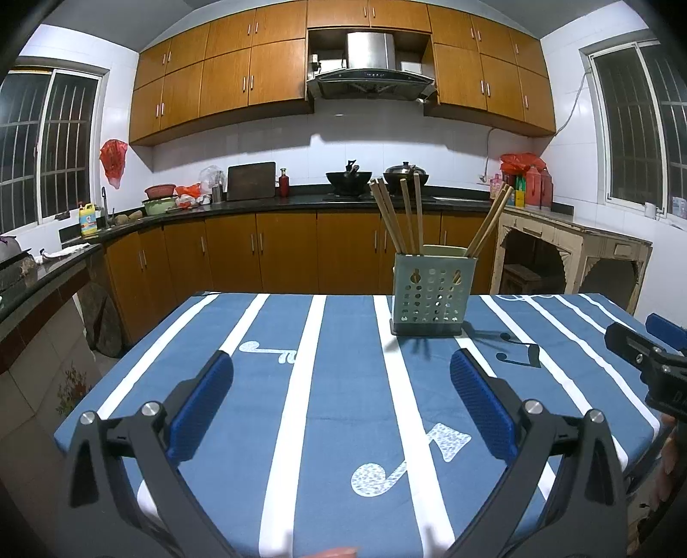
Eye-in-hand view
**For this image, determine the depth of the spot at pixel 140,132. No need to be exact.**
148 cm

**Depth check: which is nearer the camera, the spot at pixel 212,190 or the spot at pixel 336,199?**
The spot at pixel 336,199

**how far away is the spot at pixel 512,301 from the camera in this shot
No need to be exact.**
55 cm

**In this picture, how far from the camera is the spot at pixel 320,90? No need to be exact.**
155 cm

**Tell me if the spot at pixel 153,191 is nearer to the camera than 80 cm.**
No

**the depth at the spot at pixel 308,356? No need to be exact.**
38 cm

